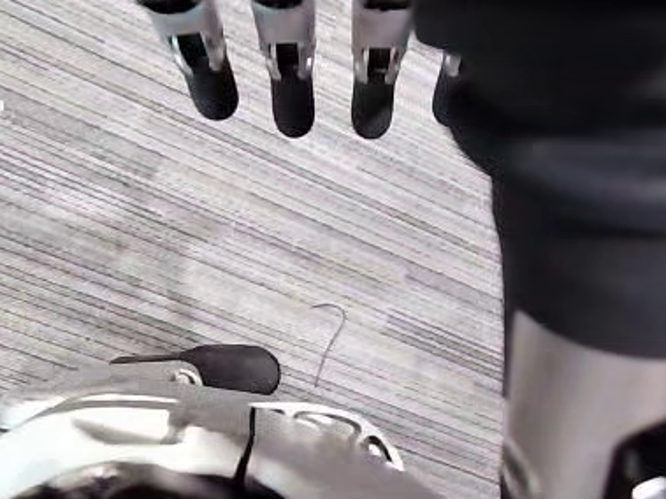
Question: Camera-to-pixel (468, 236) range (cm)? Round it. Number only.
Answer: 66

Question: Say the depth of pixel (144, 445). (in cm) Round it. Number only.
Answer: 16

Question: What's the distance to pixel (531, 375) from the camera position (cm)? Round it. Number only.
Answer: 8

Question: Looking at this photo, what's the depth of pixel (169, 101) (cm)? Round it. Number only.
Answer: 61

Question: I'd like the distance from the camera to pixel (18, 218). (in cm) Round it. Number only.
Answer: 56

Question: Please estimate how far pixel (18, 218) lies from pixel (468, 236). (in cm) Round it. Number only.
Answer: 51

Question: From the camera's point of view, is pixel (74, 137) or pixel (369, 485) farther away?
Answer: pixel (74, 137)

